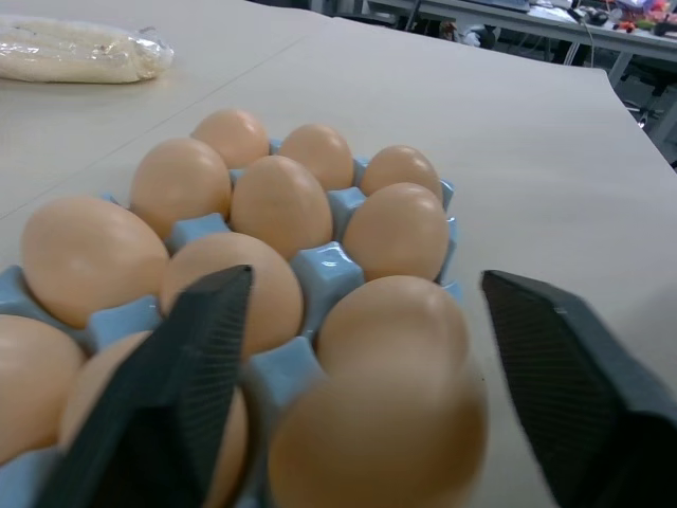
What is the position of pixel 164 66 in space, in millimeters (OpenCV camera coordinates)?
(-149, -166, 364)

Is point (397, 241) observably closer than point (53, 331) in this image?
No

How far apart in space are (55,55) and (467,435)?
405 millimetres

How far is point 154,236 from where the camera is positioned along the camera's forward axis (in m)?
0.149

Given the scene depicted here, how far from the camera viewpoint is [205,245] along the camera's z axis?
12.7 cm

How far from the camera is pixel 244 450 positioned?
0.319 ft

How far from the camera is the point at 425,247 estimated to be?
159mm

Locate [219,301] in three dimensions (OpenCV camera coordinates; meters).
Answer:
(-0.022, 0.009, 0.080)

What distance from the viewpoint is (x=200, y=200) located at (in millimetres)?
166

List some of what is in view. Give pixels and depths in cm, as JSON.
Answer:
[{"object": "tan egg", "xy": [385, 393], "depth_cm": 8.5}]

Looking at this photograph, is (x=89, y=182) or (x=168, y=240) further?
(x=89, y=182)

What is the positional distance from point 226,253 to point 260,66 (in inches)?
14.80

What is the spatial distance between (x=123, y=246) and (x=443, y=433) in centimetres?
11.2

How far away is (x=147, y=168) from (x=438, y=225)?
122 millimetres

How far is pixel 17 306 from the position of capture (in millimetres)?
128

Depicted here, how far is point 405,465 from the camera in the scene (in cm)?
7.7

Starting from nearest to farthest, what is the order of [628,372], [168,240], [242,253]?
[628,372]
[242,253]
[168,240]

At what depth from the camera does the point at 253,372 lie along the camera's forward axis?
0.110m
